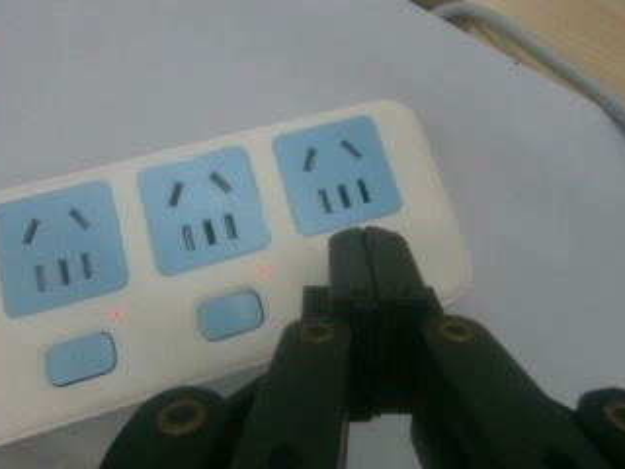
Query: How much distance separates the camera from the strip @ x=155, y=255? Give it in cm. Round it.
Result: around 12 cm
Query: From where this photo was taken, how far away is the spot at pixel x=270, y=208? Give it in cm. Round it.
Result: around 13 cm
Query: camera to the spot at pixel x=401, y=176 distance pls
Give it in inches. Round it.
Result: around 5 in
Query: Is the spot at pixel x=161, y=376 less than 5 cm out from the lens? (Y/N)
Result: N
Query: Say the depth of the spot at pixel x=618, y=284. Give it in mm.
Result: around 159 mm
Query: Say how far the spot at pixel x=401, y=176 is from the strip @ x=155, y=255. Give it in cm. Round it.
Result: around 8 cm
